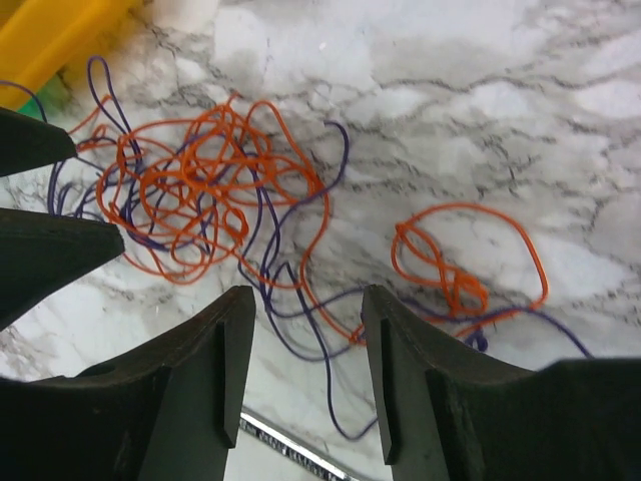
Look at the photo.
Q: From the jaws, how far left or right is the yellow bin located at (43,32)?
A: Left: 0.141 m
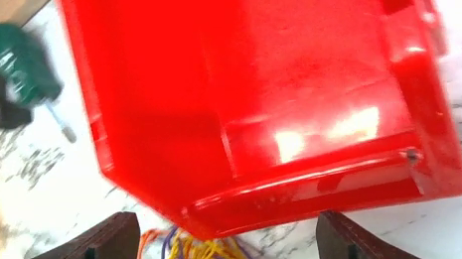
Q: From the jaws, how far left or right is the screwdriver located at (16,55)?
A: Left: 0.146 m
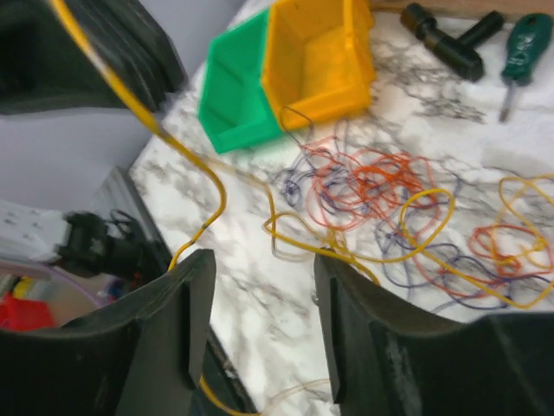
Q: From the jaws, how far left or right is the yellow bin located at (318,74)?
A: Right: 0.064 m
